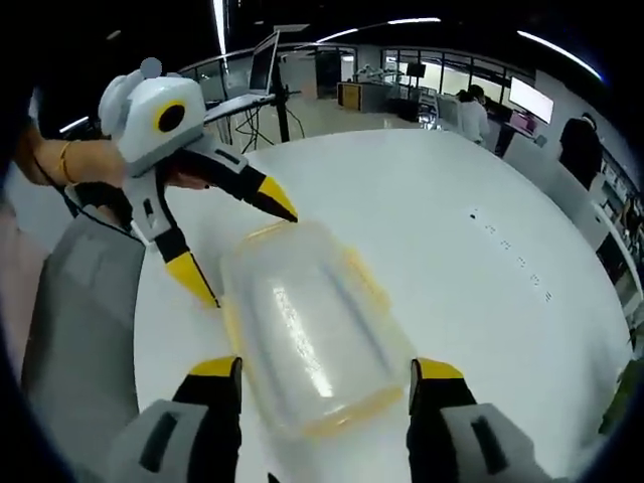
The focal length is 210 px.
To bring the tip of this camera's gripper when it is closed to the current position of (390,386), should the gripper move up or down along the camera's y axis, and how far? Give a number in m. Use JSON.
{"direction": "down", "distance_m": 0.064}

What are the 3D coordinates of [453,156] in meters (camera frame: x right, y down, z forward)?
(0.417, -0.329, 0.531)

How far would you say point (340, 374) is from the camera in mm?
176

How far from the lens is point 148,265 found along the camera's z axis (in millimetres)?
280

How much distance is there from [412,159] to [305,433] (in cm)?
59.5

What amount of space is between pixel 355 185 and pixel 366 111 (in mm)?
4464

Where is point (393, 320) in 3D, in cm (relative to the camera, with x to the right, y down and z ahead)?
(7.5, 6.6, 21.1)

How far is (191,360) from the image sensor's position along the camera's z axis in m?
0.185

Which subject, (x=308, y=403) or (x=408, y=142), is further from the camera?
(x=408, y=142)

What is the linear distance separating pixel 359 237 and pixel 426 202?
0.551 ft

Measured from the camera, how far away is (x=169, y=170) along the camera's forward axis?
0.155 meters

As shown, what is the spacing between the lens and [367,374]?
0.571 feet

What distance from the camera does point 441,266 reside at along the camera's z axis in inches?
10.13

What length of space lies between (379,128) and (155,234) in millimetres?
3701

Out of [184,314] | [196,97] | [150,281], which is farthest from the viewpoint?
[150,281]

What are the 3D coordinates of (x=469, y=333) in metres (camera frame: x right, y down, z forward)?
(0.169, 0.087, 0.193)

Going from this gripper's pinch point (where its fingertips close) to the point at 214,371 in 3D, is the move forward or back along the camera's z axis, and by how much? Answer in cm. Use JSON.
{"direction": "back", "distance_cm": 4.8}

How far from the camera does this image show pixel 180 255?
13.6 centimetres

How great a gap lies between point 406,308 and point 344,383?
107 mm

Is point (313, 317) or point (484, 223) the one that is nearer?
point (313, 317)

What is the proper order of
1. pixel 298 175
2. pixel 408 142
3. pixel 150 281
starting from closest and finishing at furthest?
pixel 150 281, pixel 298 175, pixel 408 142

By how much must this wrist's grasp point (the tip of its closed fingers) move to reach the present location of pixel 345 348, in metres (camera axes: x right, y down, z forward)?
(0.010, 0.032, 0.064)

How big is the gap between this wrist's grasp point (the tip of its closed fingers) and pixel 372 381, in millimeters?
80

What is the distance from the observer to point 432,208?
34.1cm

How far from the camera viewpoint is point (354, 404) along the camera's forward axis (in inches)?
6.21

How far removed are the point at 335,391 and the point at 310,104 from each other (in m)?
6.086

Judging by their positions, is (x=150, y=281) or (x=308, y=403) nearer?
(x=308, y=403)
